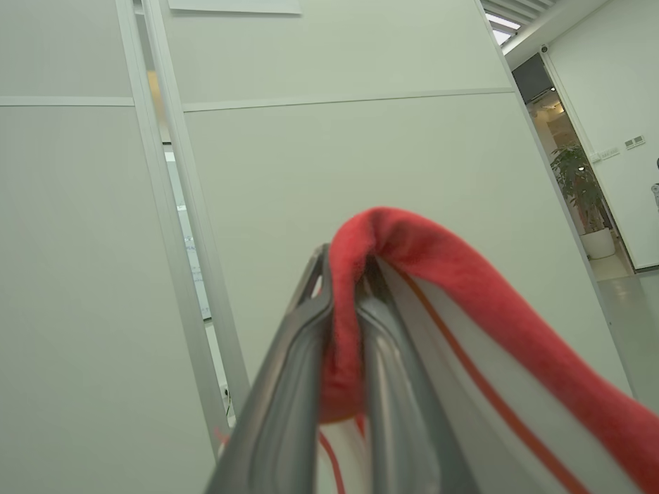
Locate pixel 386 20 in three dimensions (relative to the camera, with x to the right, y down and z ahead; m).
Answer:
(0.142, -0.559, 0.821)

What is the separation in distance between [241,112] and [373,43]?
0.380 meters

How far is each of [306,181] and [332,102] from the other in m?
0.195

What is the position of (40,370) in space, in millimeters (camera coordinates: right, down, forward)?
(-406, 174, 474)

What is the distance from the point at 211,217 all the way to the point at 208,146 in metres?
0.135

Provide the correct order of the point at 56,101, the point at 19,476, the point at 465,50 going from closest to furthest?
the point at 19,476 → the point at 56,101 → the point at 465,50

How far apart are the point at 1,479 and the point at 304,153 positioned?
0.675 metres

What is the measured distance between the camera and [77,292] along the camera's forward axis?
517 mm

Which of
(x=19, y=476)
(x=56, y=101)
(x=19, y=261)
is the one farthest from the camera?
(x=56, y=101)

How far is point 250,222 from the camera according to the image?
63.6 centimetres

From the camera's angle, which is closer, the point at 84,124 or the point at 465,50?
the point at 84,124

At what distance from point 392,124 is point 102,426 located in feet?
2.509

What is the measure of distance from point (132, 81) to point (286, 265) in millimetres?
434

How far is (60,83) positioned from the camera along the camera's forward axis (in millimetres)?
555

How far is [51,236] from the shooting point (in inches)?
20.31

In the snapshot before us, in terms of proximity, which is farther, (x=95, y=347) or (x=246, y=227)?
(x=246, y=227)

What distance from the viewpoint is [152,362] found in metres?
0.543

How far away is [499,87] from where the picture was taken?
0.874 meters

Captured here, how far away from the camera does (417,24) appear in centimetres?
84.0

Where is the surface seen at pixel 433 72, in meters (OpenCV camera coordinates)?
(0.257, -0.433, 0.830)

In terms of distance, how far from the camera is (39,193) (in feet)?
1.703

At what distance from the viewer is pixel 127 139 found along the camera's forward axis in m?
0.590
